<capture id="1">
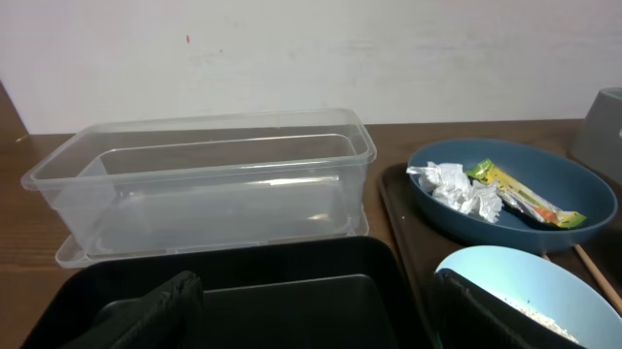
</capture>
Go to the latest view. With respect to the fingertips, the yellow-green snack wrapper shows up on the right side of the frame.
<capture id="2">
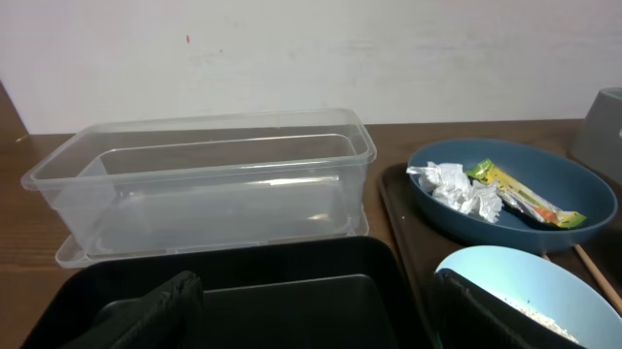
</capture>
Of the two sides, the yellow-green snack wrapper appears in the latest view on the right.
